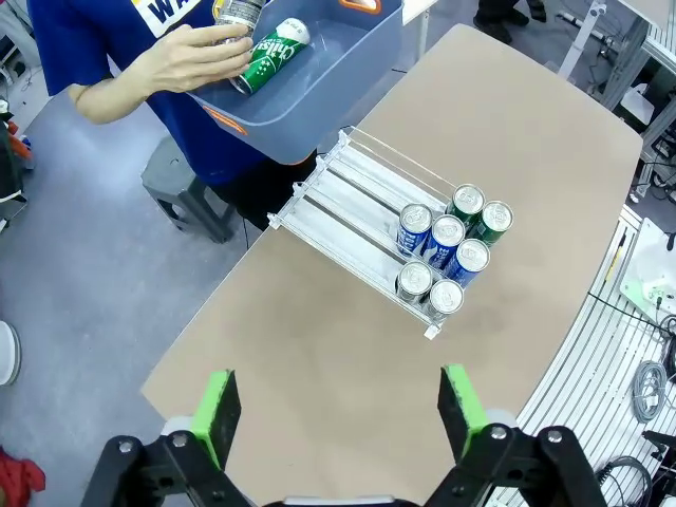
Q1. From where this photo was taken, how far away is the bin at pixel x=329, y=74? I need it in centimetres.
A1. 41.1

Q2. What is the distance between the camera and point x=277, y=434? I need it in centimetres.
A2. 62.9

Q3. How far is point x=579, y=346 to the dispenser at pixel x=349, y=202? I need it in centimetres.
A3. 62.2

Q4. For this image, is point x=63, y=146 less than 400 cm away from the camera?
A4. yes

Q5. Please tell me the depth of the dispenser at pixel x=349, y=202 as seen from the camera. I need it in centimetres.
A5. 73.5

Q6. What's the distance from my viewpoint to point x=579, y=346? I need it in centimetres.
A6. 74.2

